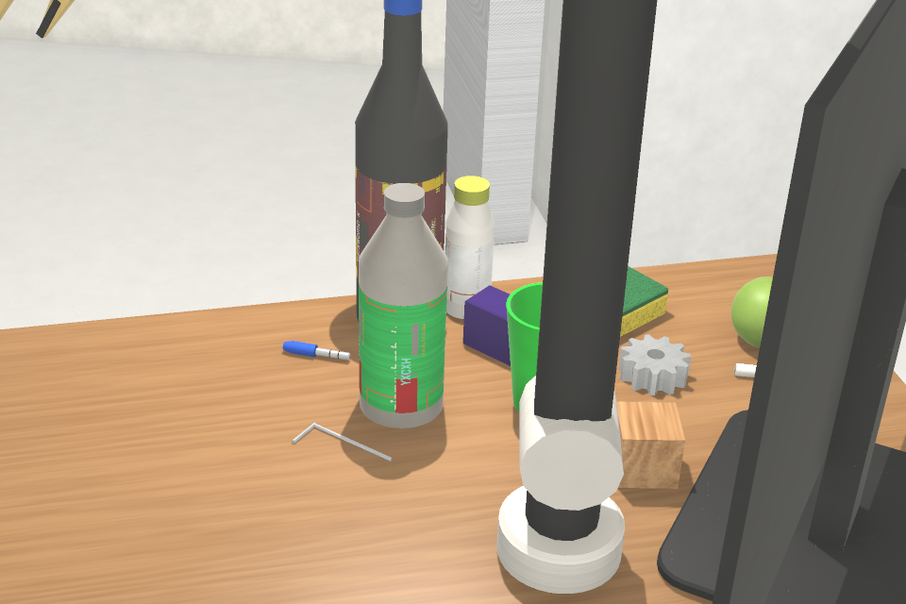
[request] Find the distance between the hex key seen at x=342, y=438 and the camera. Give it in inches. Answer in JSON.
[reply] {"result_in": 41.8}
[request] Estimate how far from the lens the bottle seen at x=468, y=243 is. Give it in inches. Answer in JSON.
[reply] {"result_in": 46.1}
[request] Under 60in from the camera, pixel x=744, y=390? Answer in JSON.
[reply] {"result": true}
